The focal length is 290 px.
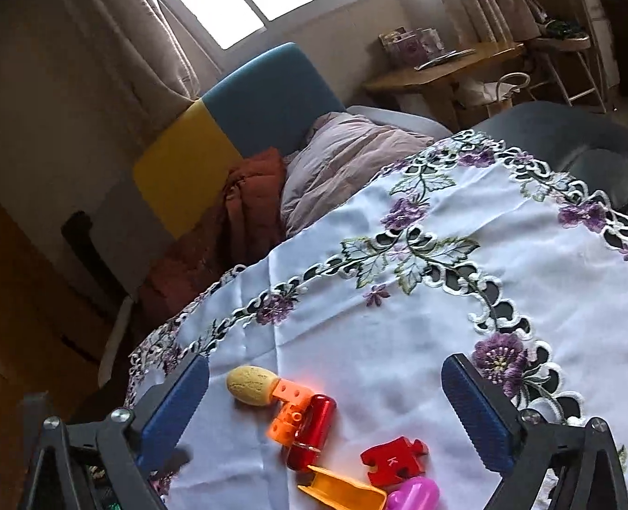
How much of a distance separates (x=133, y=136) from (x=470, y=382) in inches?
53.17

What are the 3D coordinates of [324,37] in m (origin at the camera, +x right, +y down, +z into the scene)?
(0.035, -0.952, 0.970)

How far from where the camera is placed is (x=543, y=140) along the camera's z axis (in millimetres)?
293

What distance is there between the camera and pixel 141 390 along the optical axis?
1.393 ft

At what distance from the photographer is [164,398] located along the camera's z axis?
0.073 metres

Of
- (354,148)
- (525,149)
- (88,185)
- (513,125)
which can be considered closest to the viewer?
(525,149)

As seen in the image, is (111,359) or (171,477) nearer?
(171,477)

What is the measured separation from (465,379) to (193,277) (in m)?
0.743

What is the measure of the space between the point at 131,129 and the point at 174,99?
293 millimetres

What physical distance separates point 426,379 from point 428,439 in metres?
0.050

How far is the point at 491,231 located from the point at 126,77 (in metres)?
1.227

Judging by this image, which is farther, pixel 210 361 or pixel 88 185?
pixel 88 185

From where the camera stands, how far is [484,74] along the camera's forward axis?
706mm

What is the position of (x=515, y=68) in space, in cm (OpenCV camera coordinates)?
(70.6, -68.9, 65.5)

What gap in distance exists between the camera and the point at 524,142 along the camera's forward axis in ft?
1.027

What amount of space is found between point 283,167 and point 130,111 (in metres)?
0.774

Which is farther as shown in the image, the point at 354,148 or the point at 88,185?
the point at 88,185

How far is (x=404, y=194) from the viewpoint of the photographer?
38.6 centimetres

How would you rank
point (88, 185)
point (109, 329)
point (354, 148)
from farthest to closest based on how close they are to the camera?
1. point (109, 329)
2. point (88, 185)
3. point (354, 148)

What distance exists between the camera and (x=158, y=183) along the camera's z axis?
0.893 metres

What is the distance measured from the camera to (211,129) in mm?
850

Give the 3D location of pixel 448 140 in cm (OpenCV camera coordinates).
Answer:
(23.0, -20.2, 42.5)

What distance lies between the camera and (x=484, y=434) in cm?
6.4
